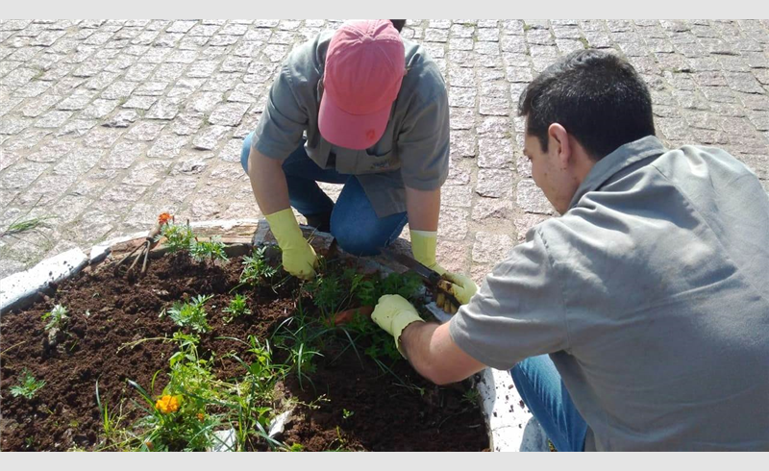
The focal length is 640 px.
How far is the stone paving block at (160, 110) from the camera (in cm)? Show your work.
Opposite edges: (144, 116), (178, 98)
Actual size ~ 28.2 cm
Size in the image = sqrt((178 - 144)**2 + (116 - 98)**2) = 38 px
Distance = focal length * actual size / size in the image = 640 * 28.2 / 38 = 474.9 cm
